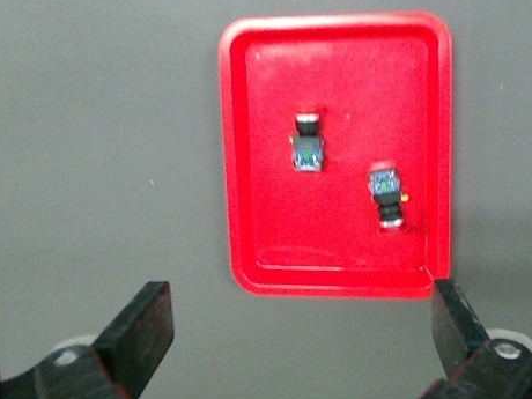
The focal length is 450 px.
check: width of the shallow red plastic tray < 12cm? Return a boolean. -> False
